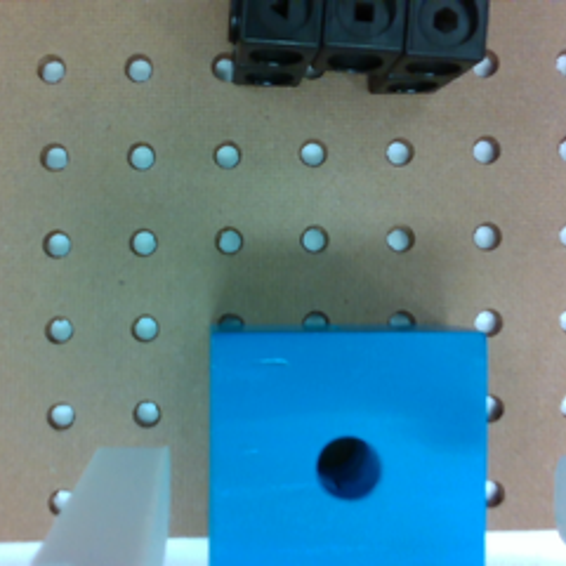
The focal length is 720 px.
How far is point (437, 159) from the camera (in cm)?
21.3
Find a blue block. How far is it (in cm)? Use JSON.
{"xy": [347, 435], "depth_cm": 18.3}
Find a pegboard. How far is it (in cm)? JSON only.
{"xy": [182, 112], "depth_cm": 21.1}
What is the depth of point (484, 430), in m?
0.184
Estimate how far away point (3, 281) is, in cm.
21.2
